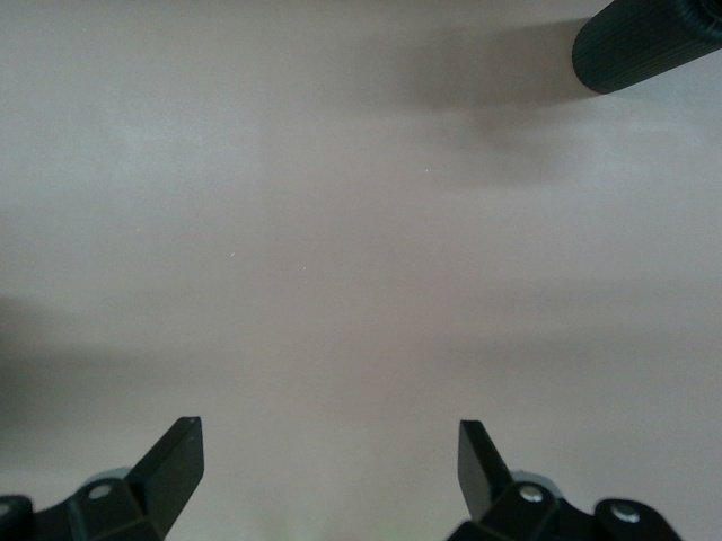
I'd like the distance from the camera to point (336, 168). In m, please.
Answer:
About 0.572 meters from the camera.
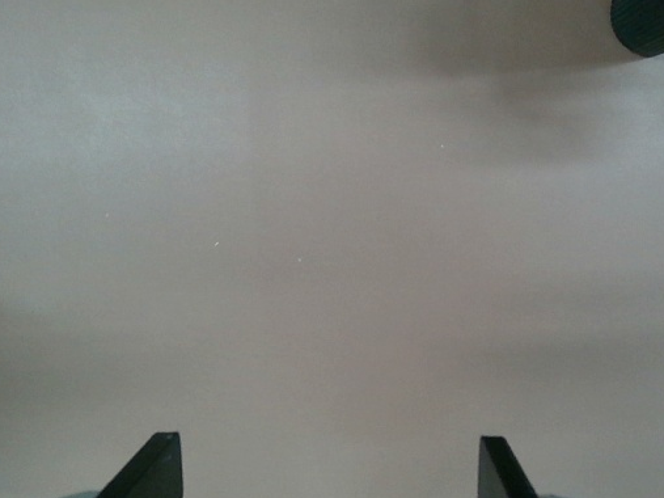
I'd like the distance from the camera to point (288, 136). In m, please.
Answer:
About 0.580 meters from the camera.
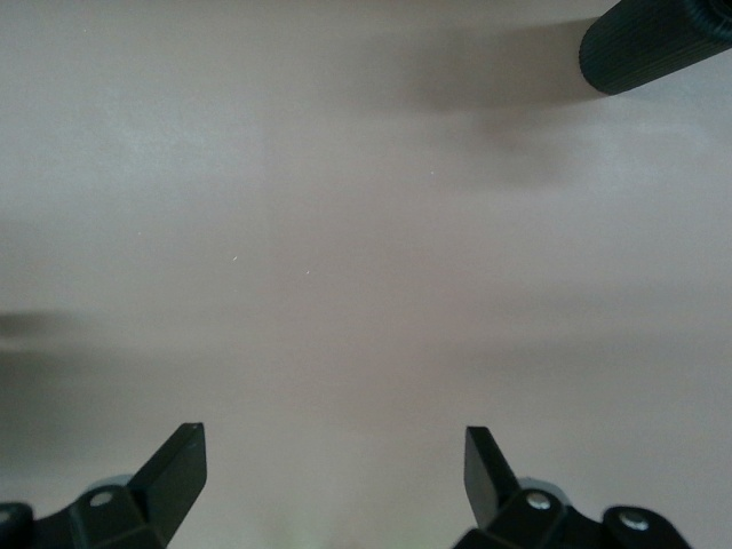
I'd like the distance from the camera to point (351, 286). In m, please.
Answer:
About 0.599 meters from the camera.
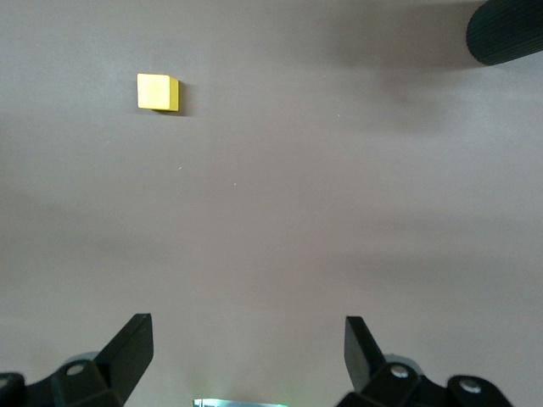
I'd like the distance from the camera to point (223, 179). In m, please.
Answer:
About 0.569 meters from the camera.
